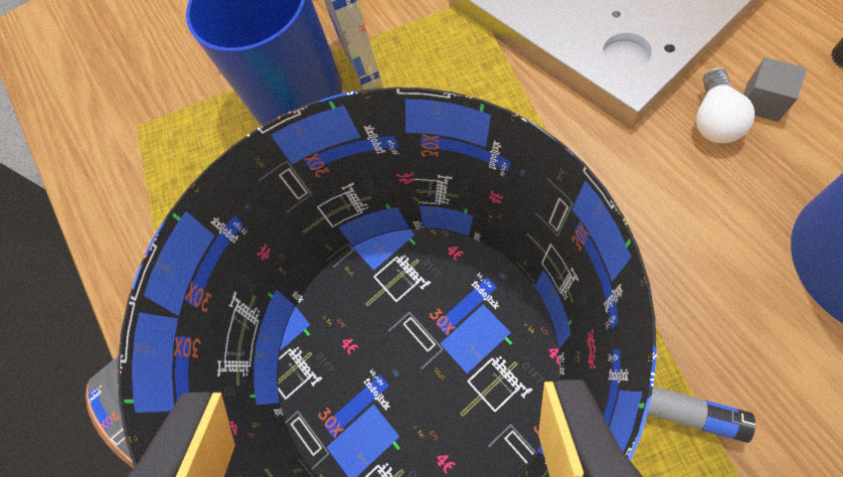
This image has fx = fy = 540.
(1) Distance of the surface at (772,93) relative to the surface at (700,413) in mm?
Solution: 236
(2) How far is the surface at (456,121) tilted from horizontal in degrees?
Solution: 82
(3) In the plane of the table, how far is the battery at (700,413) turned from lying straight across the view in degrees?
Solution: 17
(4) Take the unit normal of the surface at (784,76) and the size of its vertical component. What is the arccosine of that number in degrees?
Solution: 0
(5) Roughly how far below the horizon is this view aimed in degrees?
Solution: 67
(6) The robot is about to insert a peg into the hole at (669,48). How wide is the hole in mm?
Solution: 8
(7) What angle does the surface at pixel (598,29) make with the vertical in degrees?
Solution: 90
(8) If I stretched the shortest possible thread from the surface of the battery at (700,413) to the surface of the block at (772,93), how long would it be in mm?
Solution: 222
